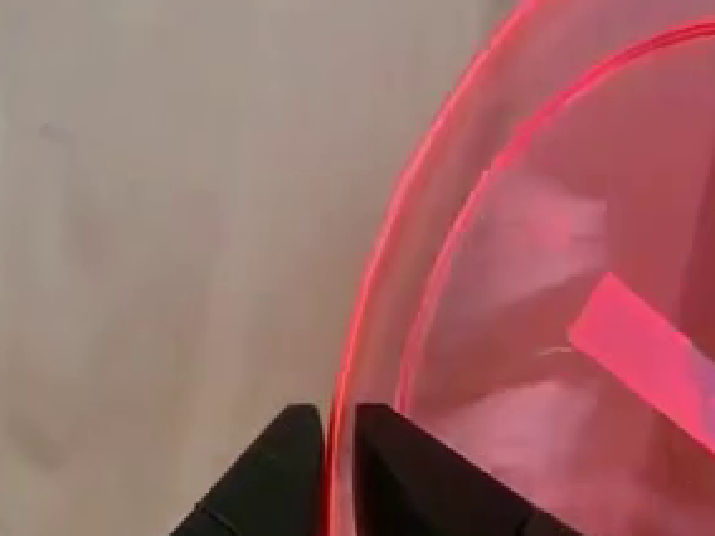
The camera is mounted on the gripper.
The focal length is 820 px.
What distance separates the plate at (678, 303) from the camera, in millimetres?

roughly 176mm

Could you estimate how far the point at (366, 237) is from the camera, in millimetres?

roughly 176mm

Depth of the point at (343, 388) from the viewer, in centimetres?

roughly 16.9cm

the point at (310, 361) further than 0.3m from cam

nope

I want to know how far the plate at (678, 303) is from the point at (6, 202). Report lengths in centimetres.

roughly 14.5cm

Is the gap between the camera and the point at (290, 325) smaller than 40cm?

yep

